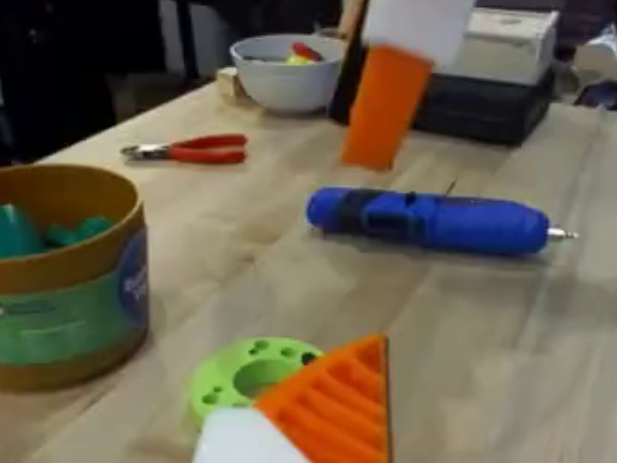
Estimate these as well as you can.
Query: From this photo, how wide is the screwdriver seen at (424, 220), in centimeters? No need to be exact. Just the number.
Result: 5
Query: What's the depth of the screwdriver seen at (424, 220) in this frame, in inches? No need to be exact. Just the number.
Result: 22
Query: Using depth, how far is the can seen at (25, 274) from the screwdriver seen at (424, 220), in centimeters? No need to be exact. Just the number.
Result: 31
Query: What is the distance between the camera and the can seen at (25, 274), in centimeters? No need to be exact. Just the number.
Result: 37
